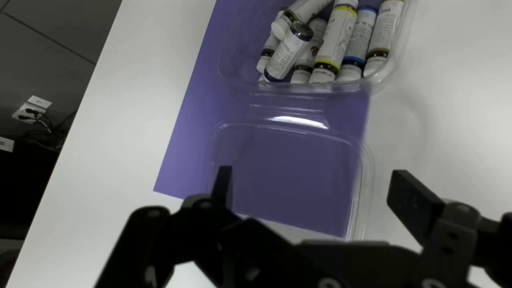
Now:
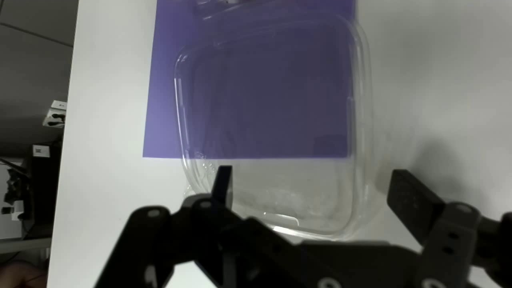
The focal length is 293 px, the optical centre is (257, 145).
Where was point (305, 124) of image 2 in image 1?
[314, 205]
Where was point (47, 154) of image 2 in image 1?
[10, 148]
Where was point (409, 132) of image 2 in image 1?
[392, 232]
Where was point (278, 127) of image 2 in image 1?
[290, 201]
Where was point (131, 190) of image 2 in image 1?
hidden
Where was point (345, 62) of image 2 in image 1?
[352, 166]
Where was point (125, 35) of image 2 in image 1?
[156, 78]
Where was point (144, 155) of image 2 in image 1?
[155, 189]
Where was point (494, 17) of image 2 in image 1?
[456, 169]
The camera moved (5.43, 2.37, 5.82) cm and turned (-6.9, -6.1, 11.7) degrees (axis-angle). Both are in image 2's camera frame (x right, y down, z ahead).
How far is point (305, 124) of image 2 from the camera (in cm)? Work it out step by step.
In image 1: (314, 205)
Lens distortion: small
With the camera's turn undone = (314, 205) rotated by (6.9, 6.1, -11.7) degrees = (354, 154)
Shift in x = 354 - 305 = 49 px
Pixels from centre = 354 - 257 = 97 px
Depth = (focal length · move right - pixels from centre · move ahead) / shift = (293 · 5.43 - 97 · 5.82) / 49 = (1590.99 - 564.54) / 49 = 1026.45 / 49 = 20.9 cm
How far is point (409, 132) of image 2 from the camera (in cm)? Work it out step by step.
In image 1: (392, 232)
Lens distortion: small
With the camera's turn undone = (392, 232) rotated by (6.9, 6.1, -11.7) degrees = (440, 166)
Shift in y = 166 - 132 = 34 px
Pixels from centre = 166 - 145 = 21 px
Depth = (focal length · move down - pixels from centre · move ahead) / shift = (293 · 2.37 - 21 · 5.82) / 34 = (694.41 - 122.22) / 34 = 572.19 / 34 = 16.8 cm
